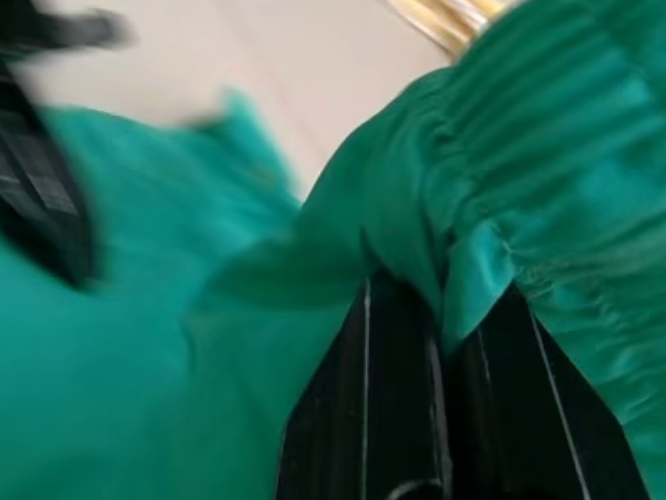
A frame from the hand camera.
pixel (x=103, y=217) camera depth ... 24.0 centimeters
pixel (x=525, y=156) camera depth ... 7.6 centimeters
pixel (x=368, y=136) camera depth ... 9.8 centimeters
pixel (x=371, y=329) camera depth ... 6.9 centimeters
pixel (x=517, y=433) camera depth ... 6.2 centimeters
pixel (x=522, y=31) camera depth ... 7.7 centimeters
